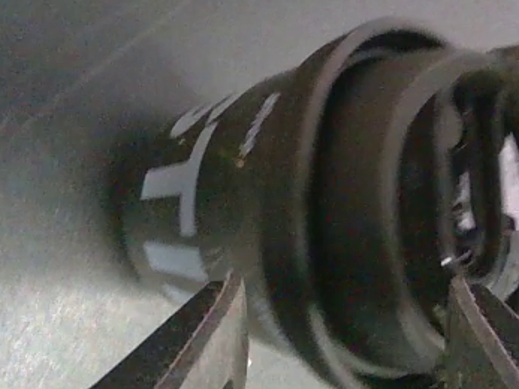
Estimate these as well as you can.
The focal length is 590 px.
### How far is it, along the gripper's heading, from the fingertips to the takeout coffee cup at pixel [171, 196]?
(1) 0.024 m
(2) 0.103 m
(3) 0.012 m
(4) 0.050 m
(4)

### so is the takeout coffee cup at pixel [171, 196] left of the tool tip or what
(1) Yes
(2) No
(1)

